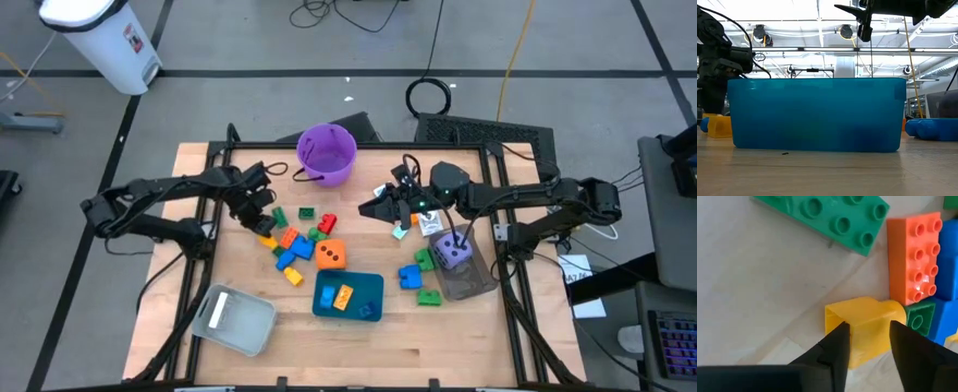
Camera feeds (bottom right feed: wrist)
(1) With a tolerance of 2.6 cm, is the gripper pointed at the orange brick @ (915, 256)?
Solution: no
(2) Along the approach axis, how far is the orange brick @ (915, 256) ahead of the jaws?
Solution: 22 mm
